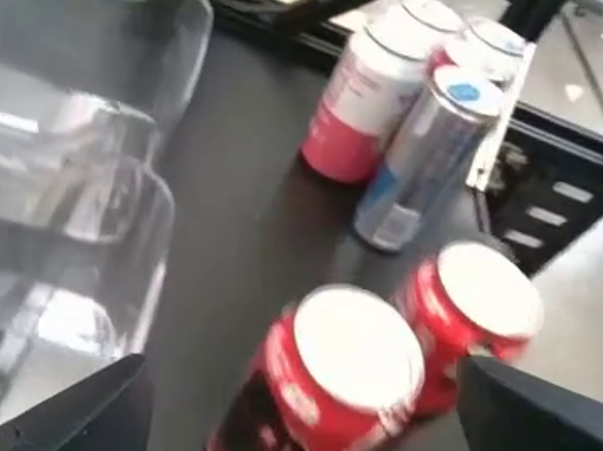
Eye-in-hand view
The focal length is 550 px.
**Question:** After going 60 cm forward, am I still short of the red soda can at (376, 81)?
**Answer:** no

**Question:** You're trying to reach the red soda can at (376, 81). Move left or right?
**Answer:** right

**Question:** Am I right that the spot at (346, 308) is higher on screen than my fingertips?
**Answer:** yes

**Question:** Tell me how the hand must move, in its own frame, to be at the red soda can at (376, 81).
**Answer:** right 7.4 cm / up 6.2 cm / forward 32.8 cm

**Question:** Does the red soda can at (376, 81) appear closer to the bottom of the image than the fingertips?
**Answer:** no

